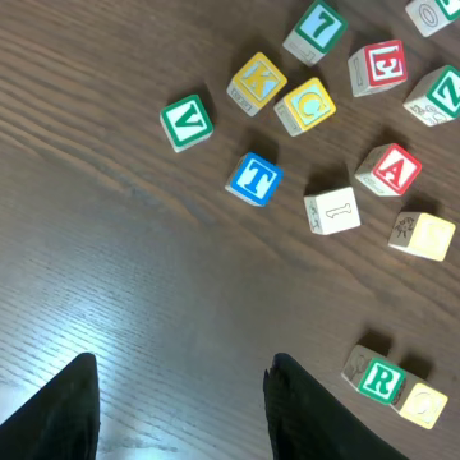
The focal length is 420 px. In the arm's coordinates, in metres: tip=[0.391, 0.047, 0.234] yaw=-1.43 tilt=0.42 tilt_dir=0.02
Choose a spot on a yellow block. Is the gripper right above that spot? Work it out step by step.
Yellow block: pixel (260, 81)
Going straight down, the gripper lands at: (161, 259)
Gap right in the image ≈ 0.069 m
Gap up in the image ≈ 0.134 m
Image right, in the arm's axes = (cos(yaw), sin(yaw)) = (cos(-1.43), sin(-1.43)) = (0.140, -0.990)
Image up, in the arm's axes = (-sin(yaw), cos(yaw)) = (0.990, 0.140)
Move = gap right · image right + gap up · image up = 0.069 · (0.140, -0.990) + 0.134 · (0.990, 0.140) = (0.142, -0.050) m
New position = tip + move = (0.391, 0.047) + (0.142, -0.050) = (0.533, -0.003) m
Length of the move = √(0.142² + (-0.050)²) = 0.151 m
Lined up (within 0.02 m)? 0.151 ≥ 0.02, so no
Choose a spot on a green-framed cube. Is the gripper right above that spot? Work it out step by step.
Green-framed cube: pixel (183, 116)
Going straight down, the gripper lands at: (161, 259)
Gap right in the image ≈ 0.014 m
Gap up in the image ≈ 0.107 m
Image right, in the arm's axes = (cos(yaw), sin(yaw)) = (cos(-1.43), sin(-1.43)) = (0.140, -0.990)
Image up, in the arm's axes = (-sin(yaw), cos(yaw)) = (0.990, 0.140)
Move = gap right · image right + gap up · image up = 0.014 · (0.140, -0.990) + 0.107 · (0.990, 0.140) = (0.108, 0.001) m
New position = tip + move = (0.391, 0.047) + (0.108, 0.001) = (0.499, 0.048) m
Length of the move = √(0.108² + 0.001²) = 0.108 m
Lined up (within 0.02 m)? 0.108 ≥ 0.02, so no
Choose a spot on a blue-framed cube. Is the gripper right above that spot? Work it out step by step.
Blue-framed cube: pixel (257, 176)
Going straight down, the gripper lands at: (161, 259)
Gap right in the image ≈ 0.069 m
Gap up in the image ≈ 0.064 m
Image right, in the arm's axes = (cos(yaw), sin(yaw)) = (cos(-1.43), sin(-1.43)) = (0.140, -0.990)
Image up, in the arm's axes = (-sin(yaw), cos(yaw)) = (0.990, 0.140)
Move = gap right · image right + gap up · image up = 0.069 · (0.140, -0.990) + 0.064 · (0.990, 0.140) = (0.073, -0.059) m
New position = tip + move = (0.391, 0.047) + (0.073, -0.059) = (0.464, -0.012) m
Length of the move = √(0.073² + (-0.059)²) = 0.094 m
Lined up (within 0.02 m)? 0.094 ≥ 0.02, so no
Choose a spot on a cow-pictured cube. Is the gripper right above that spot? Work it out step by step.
Cow-pictured cube: pixel (376, 64)
Going straight down, the gripper lands at: (161, 259)
Gap right in the image ≈ 0.154 m
Gap up in the image ≈ 0.147 m
Image right, in the arm's axes = (cos(yaw), sin(yaw)) = (cos(-1.43), sin(-1.43)) = (0.140, -0.990)
Image up, in the arm's axes = (-sin(yaw), cos(yaw)) = (0.990, 0.140)
Move = gap right · image right + gap up · image up = 0.154 · (0.140, -0.990) + 0.147 · (0.990, 0.140) = (0.167, -0.132) m
New position = tip + move = (0.391, 0.047) + (0.167, -0.132) = (0.558, -0.085) m
Length of the move = √(0.167² + (-0.132)²) = 0.213 m
Lined up (within 0.02 m)? 0.213 ≥ 0.02, so no
